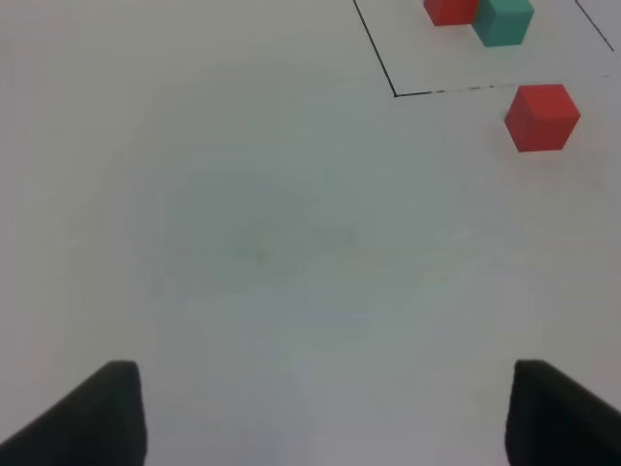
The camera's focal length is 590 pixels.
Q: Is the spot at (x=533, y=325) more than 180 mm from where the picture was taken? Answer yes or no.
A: Yes.
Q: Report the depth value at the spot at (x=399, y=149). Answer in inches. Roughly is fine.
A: 20 in.
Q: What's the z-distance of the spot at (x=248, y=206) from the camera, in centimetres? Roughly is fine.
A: 46 cm.
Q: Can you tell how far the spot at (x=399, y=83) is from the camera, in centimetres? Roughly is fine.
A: 55 cm.
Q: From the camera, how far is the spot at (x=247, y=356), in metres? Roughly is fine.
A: 0.38 m.
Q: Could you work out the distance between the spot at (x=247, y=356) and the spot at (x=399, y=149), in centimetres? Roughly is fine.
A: 22 cm.
